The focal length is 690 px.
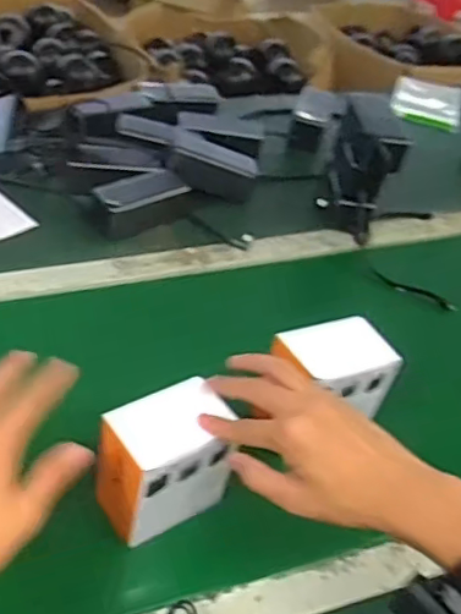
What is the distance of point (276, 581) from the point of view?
0.57 metres

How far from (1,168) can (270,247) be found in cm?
38.4

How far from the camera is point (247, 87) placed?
2.06 metres

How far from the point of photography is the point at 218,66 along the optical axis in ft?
7.25

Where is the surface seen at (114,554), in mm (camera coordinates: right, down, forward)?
(-114, 242, 653)

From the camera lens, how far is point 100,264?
0.84 metres

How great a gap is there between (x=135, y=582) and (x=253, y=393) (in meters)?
0.25

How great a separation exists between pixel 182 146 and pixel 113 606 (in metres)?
0.62

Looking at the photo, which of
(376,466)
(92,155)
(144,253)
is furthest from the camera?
(92,155)

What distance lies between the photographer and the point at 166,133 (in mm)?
997

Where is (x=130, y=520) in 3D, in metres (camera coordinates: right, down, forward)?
(-0.083, 0.176, 0.554)

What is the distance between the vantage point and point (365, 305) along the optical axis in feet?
3.25

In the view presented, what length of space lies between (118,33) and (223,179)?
1351 millimetres

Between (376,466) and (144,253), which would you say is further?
(144,253)

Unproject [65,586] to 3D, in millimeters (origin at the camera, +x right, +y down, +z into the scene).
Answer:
(-160, 271, 639)

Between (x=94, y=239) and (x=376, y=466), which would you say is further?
(x=94, y=239)

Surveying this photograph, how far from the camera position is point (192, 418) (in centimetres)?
56.0

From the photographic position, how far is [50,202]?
0.88 meters

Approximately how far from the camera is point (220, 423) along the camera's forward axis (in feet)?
1.79

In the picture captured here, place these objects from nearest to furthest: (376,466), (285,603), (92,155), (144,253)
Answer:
(376,466) → (285,603) → (144,253) → (92,155)

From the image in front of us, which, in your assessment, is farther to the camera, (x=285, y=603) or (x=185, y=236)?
(x=185, y=236)

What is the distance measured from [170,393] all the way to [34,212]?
1.352 ft

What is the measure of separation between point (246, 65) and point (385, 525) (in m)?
1.87
